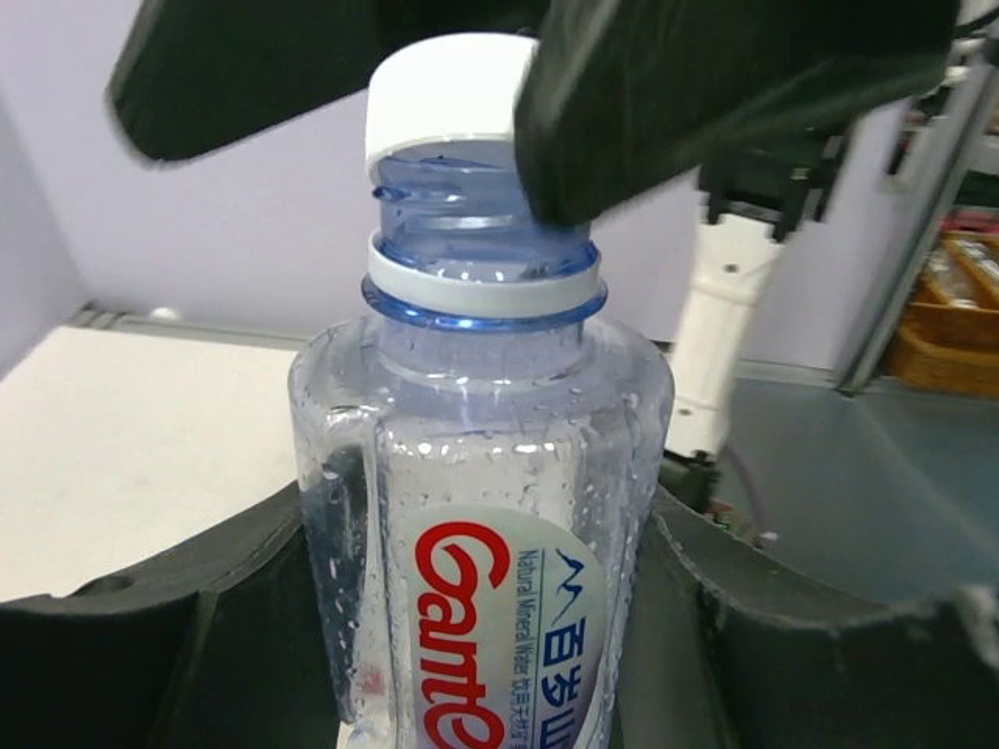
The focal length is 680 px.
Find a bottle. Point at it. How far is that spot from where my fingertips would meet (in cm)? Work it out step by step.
Where the fingertips would meet: pixel (484, 459), depth ≈ 14.9 cm
Bottle: pixel (481, 398), depth ≈ 8.0 cm
Ahead = object depth - fingertip depth = 8.0 - 14.9 = -6.9 cm
Right of the fingertips ≈ 0.2 cm
Down from the fingertips ≈ -1.5 cm
Total distance = √(ahead² + right² + down²) = √((-6.9)² + 0.2² + (-1.5)²) = 7.1 cm
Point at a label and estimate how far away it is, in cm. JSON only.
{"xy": [504, 576], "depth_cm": 8.1}
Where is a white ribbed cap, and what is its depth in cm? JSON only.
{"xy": [445, 86], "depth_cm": 7.3}
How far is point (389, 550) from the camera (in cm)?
8.3
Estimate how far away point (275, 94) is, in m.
0.129
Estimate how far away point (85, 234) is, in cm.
88.8
